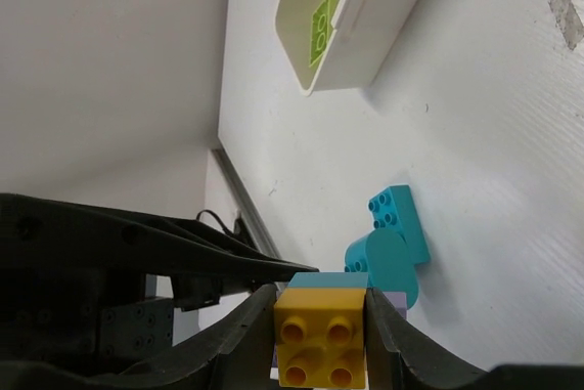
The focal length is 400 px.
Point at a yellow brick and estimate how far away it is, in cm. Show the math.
Position in the image: (319, 321)
Edge pixels: (320, 289), (320, 387)
Span in the image = 387 − 289 = 98 px
Physical span ≈ 3.4 cm
Distance from the camera = focal length × physical span / span in the image = 400 × 3.4 / 98 = 13.9 cm
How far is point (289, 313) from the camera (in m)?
0.135
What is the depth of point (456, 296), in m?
0.293
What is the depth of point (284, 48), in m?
0.342
